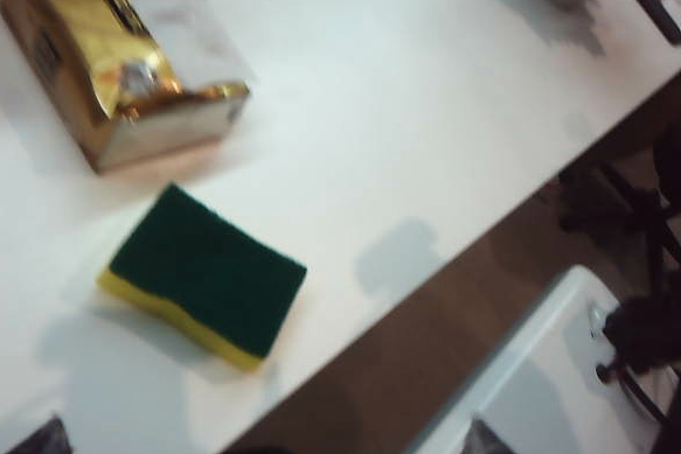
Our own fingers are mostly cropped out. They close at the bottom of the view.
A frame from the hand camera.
Question: The tissue pack located at <108, 74>: how do the jaws need to move on all three axes to get there? Reply in plain English.
Answer: 11cm left, 1cm up and 23cm forward to reach the tissue pack located at <108, 74>.

Question: how far in front of the tool tip is the sponge located at <207, 272>, along the approach
Answer in a sentence.
Answer: It's 19cm.

Question: Should you shift left or right to be lined up with the sponge located at <207, 272>? Tell me briefly.
Answer: From what I can see, left.

